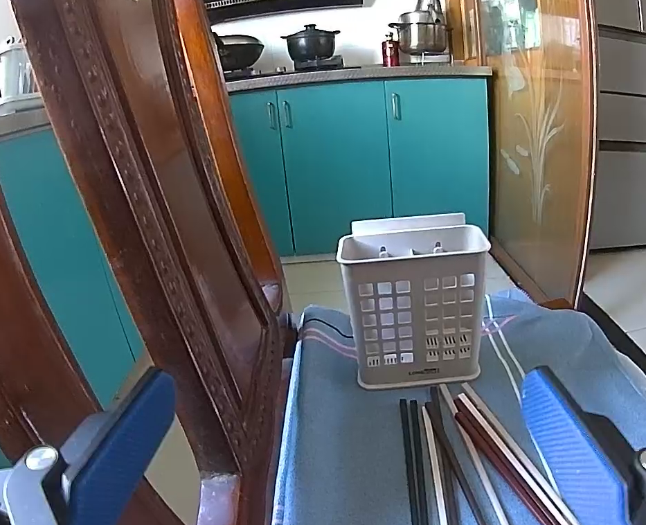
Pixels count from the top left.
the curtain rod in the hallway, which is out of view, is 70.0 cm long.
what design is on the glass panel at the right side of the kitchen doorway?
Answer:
it has a pale plant design with long stems and leaves.
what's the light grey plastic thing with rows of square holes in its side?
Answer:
it's a basket-style holder, the kind used for utensils.
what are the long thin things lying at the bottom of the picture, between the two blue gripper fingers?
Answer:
chopsticks
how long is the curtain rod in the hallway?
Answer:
70.0 cm
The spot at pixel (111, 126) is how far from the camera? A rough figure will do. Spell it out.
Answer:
two hundred eighteen millimetres
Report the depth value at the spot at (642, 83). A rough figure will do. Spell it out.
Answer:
one thousand three hundred fifty-two millimetres
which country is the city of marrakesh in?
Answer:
morocco
